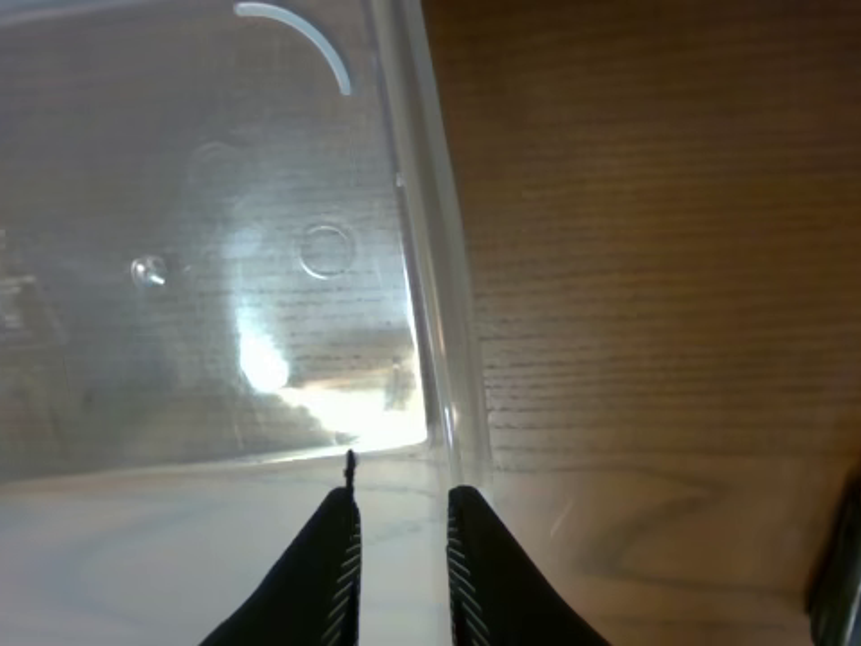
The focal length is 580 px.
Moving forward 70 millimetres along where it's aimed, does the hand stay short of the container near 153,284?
yes
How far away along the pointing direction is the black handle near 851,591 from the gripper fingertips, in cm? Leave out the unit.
8.7
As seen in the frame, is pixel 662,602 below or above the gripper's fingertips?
below
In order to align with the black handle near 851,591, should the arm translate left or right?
right
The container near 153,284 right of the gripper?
no
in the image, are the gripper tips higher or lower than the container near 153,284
lower
